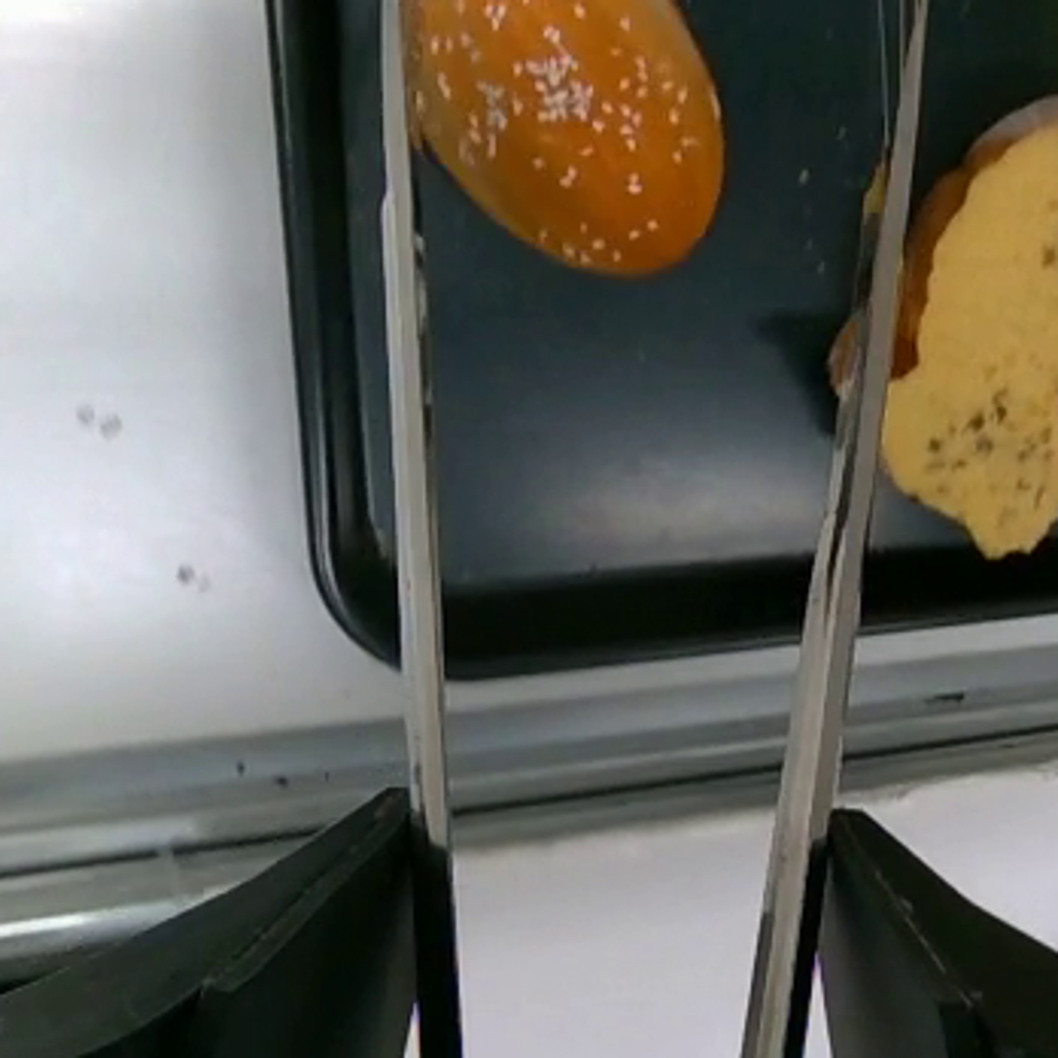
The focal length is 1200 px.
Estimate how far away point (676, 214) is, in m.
0.241
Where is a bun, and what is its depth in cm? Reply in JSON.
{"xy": [560, 101], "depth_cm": 22.3}
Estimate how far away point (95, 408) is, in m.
0.260
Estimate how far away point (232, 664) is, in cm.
29.9
